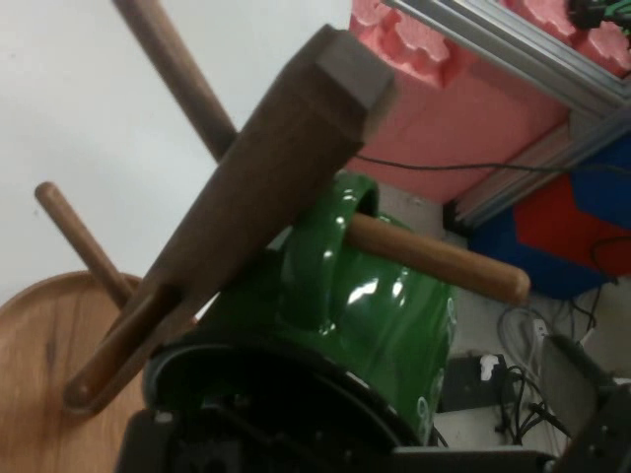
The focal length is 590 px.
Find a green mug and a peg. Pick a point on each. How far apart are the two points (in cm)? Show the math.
Green mug: at (365, 305), depth ≈ 16.2 cm
Peg: at (434, 261), depth ≈ 14.3 cm
Difference across the image ≈ 2.0 cm
Depth difference = 16.2 - 14.3 = 1.9 cm
Straight-line distance = sqrt(difference across the image^2 + depth difference^2) = sqrt(2.0^2 + 1.9^2) = 2.8 cm
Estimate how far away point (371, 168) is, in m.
1.307
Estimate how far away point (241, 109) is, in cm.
52.5
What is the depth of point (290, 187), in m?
0.141
